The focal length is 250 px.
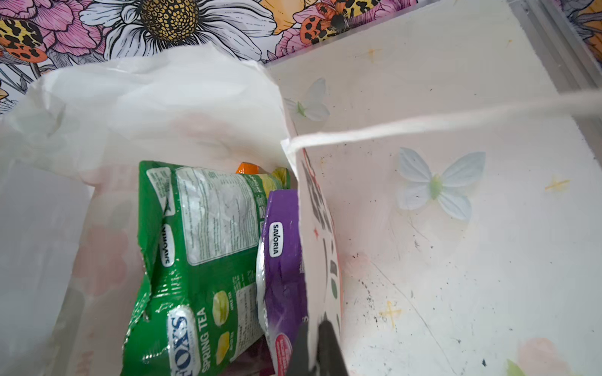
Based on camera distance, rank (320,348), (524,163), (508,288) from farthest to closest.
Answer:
(524,163), (508,288), (320,348)

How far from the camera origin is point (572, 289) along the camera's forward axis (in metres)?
0.235

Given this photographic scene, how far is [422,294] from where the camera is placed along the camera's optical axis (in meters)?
0.281

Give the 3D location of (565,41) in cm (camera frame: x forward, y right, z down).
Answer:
(34.5, 38.2, -19.8)

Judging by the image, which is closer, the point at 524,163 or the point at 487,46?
the point at 524,163

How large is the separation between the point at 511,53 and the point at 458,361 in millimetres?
373

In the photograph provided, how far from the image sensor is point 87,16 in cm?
42.3

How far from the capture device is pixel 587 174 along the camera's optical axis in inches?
10.24

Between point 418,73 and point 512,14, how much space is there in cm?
14.9

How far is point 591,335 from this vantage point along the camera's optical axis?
22.0 cm

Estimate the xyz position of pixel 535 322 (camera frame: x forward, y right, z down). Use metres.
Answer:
(0.238, 0.236, 0.126)

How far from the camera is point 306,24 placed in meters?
0.461

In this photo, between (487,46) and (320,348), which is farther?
(487,46)

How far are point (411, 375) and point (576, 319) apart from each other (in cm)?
16.8

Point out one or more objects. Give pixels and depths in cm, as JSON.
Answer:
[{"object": "purple packet", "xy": [281, 265], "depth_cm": 16.8}]

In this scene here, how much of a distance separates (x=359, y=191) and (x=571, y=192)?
0.232 m

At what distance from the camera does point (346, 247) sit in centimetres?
33.0

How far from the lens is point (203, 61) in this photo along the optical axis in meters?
0.139
